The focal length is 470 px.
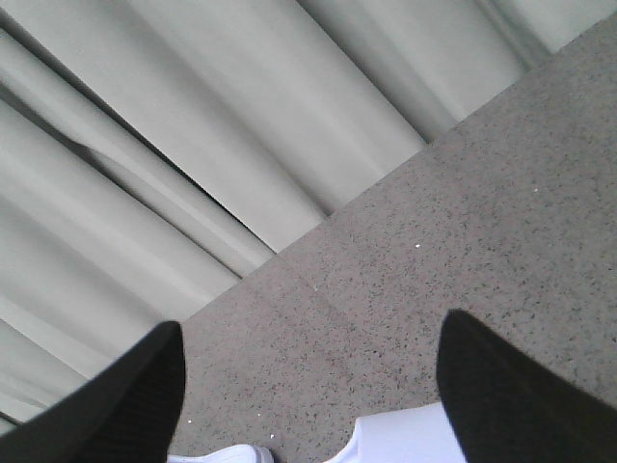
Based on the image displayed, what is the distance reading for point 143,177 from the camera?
64.5cm

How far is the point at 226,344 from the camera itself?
0.618 m

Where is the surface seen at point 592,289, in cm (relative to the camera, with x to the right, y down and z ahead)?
(18.0, 4.4, 30.5)

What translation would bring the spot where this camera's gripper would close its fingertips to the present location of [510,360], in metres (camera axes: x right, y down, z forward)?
(0.036, -0.006, -0.029)

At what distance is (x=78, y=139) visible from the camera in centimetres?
63.0

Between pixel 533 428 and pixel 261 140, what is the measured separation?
1.949 feet

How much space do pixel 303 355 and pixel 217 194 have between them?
0.271m

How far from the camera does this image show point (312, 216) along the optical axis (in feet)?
2.204

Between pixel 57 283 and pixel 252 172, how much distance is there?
0.376 m

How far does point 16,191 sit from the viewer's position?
0.693 metres

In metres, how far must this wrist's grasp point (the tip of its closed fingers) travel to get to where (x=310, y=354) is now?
0.368

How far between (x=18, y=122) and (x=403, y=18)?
1.650ft

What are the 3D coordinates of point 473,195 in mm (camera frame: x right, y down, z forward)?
(159, -26, 465)

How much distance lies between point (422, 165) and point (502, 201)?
0.163m

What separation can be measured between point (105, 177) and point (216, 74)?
0.221 metres

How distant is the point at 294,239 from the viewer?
691 millimetres

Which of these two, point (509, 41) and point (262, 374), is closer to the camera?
point (262, 374)

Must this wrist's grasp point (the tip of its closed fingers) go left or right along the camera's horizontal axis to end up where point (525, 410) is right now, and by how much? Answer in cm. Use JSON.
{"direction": "right", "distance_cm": 3.4}

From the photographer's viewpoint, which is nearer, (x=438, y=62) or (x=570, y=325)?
(x=570, y=325)

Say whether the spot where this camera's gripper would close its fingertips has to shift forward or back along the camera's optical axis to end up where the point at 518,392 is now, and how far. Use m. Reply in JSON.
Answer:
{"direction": "back", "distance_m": 0.037}

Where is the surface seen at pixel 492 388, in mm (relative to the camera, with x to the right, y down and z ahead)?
(34, 31, 90)

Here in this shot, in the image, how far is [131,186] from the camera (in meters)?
0.670

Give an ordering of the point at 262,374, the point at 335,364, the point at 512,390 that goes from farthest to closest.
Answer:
the point at 262,374 > the point at 335,364 > the point at 512,390

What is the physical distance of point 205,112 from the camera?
60.4cm

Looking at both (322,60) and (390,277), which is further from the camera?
(322,60)

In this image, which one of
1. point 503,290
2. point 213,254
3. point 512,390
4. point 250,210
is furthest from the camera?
point 213,254

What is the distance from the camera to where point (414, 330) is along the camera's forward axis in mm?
392
